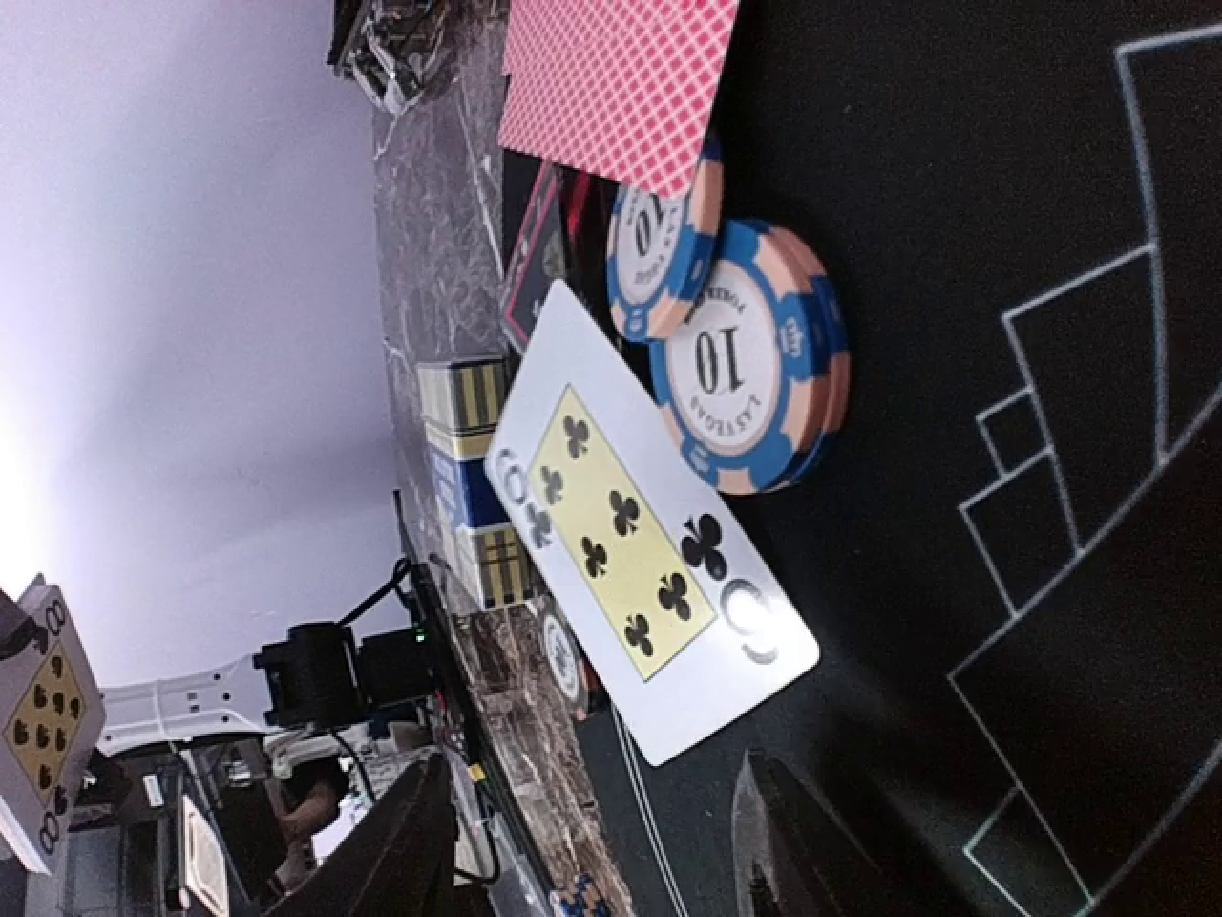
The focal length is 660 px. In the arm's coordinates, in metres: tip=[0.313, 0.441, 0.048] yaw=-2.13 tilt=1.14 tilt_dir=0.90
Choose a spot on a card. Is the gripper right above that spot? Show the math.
Card: pixel (690, 631)
Going straight down, the gripper lands at: (764, 727)
Error right in the image ≈ -0.019 m
Error up in the image ≈ 0.012 m
Image right, in the arm's axes = (cos(yaw), sin(yaw)) = (cos(-2.13), sin(-2.13)) = (-0.531, -0.848)
Image up, in the arm's axes = (-sin(yaw), cos(yaw)) = (0.848, -0.531)
Move = error right × image right + error up × image up = -0.019 × (-0.531, -0.848) + 0.012 × (0.848, -0.531) = (0.020, 0.010) m
Goal = tip + move = (0.313, 0.441) + (0.020, 0.010) = (0.333, 0.451) m
Length of the move = √(0.020² + 0.010²) = 0.022 m
Lined up (within 0.02 m)? 0.022 ≥ 0.02, so no
